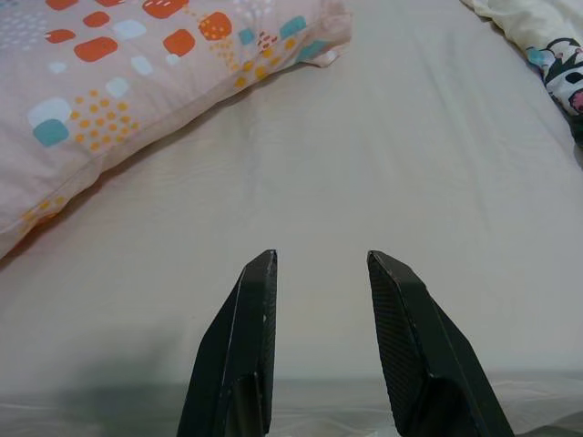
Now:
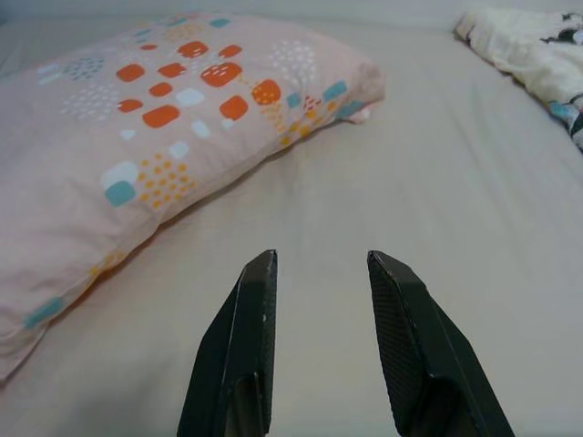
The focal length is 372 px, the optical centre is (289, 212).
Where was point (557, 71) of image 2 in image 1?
[536, 14]
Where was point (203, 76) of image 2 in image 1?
[145, 7]
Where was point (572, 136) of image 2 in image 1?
[546, 84]
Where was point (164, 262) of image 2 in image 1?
[110, 209]
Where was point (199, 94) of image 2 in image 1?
[140, 25]
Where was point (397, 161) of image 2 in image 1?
[361, 107]
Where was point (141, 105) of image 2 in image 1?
[73, 35]
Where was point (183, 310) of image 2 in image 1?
[129, 257]
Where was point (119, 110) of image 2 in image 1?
[48, 41]
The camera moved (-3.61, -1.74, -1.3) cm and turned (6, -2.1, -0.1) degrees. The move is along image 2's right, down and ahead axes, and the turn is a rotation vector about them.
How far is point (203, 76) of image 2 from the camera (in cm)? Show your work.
Same point in image 1: (145, 7)
Lens distortion: small
With the camera's turn undone = (145, 7) rotated by (-6, 2.1, 0.1) degrees = (167, 57)
Parallax in x = 167 - 203 = -36 px
Pixels from centre = 167 - 289 = -122 px
Depth = (focal length * move right - pixels from centre * move ahead) / parallax = (372 * (-3.61) - (-122) * (-1.3)) / (-36) = (-1342.92 - 158.6) / (-36) = -1501.52 / (-36) = 41.7 cm
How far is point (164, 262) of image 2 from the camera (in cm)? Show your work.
Same point in image 1: (110, 209)
Lens distortion: small
With the camera's turn undone = (110, 209) rotated by (-6, 2.1, 0.1) degrees = (126, 247)
Parallax in x = 126 - 164 = -38 px
Pixels from centre = 126 - 289 = -163 px
Depth = (focal length * move right - pixels from centre * move ahead) / parallax = (372 * (-3.61) - (-163) * (-1.3)) / (-38) = (-1342.92 - 211.9) / (-38) = -1554.82 / (-38) = 40.9 cm
